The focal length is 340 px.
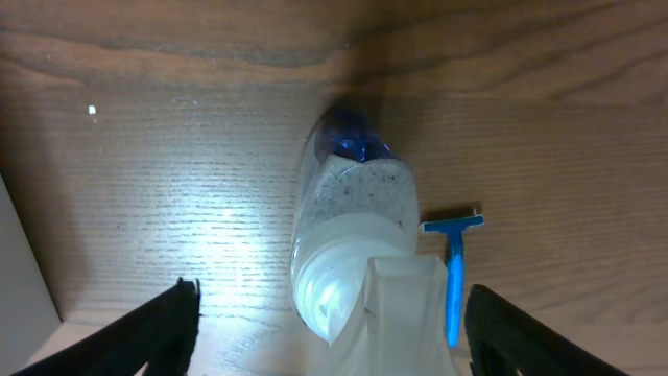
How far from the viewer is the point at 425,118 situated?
21.4cm

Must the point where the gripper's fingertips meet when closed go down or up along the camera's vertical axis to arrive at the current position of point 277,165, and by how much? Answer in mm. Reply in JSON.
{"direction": "up", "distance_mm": 48}

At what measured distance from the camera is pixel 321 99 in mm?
206

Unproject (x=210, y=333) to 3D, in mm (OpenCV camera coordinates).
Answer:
(-93, 114, 261)

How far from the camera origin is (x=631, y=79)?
0.704 feet

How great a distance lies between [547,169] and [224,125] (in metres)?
0.22

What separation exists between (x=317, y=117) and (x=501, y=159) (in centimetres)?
12.7

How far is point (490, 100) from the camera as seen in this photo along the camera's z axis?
213 mm

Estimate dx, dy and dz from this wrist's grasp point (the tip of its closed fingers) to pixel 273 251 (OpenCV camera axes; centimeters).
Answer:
(-4.0, 1.1, 14.5)

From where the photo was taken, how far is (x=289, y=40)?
19.4 cm

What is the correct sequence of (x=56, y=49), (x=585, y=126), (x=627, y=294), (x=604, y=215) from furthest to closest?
(x=627, y=294)
(x=604, y=215)
(x=585, y=126)
(x=56, y=49)

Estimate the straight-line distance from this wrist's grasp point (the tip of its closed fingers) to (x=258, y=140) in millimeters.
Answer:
141

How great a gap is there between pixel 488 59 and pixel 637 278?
222mm

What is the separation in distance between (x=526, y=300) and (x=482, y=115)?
0.521 feet

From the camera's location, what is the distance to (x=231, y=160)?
0.707 ft

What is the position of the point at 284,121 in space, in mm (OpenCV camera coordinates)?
(-29, -40, 209)

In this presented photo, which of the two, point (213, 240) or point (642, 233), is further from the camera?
point (642, 233)

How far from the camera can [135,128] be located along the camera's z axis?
205 mm

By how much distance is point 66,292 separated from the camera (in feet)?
0.79

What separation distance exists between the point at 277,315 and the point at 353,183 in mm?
178

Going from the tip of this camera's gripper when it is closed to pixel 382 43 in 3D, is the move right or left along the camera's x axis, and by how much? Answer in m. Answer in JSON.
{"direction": "right", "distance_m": 0.030}

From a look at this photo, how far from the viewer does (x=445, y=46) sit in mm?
200

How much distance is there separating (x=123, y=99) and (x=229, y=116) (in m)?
0.06

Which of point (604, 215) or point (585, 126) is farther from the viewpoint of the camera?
point (604, 215)

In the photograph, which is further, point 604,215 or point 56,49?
point 604,215

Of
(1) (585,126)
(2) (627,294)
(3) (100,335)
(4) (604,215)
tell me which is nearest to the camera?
(3) (100,335)

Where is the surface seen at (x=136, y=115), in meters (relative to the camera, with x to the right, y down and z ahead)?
(-0.117, -0.043, 0.202)
